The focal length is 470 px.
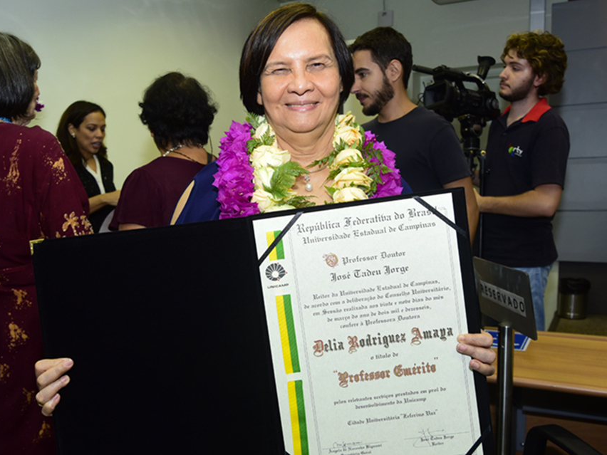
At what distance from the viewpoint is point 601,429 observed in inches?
62.2

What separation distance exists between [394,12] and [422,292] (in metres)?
4.58

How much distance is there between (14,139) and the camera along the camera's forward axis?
133cm

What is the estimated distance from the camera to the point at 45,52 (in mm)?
2646

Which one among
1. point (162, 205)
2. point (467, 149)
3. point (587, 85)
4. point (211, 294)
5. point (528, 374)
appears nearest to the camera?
point (211, 294)

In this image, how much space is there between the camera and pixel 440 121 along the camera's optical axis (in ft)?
6.73

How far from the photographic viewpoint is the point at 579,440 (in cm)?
116

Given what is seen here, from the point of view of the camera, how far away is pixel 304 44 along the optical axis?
1.09 m

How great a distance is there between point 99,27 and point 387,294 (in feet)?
9.87

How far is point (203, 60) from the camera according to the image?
407 centimetres

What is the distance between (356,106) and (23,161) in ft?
13.2

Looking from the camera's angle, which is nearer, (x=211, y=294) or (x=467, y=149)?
(x=211, y=294)

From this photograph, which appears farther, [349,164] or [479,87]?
[479,87]

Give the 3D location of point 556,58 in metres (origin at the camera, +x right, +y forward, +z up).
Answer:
(1.33, 2.46, 0.89)

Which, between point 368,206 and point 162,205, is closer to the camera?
point 368,206

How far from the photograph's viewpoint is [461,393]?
0.79m

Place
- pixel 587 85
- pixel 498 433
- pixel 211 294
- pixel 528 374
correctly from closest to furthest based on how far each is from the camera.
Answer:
pixel 211 294, pixel 498 433, pixel 528 374, pixel 587 85

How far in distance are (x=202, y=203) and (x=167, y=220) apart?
0.76 metres

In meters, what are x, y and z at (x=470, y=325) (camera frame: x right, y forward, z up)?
(0.28, 0.79, -0.16)

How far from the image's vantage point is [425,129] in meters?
2.03

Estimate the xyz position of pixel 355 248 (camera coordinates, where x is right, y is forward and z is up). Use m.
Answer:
(0.09, 0.78, -0.03)

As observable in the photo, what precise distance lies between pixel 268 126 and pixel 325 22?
0.93 feet

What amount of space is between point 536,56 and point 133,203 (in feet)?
6.88
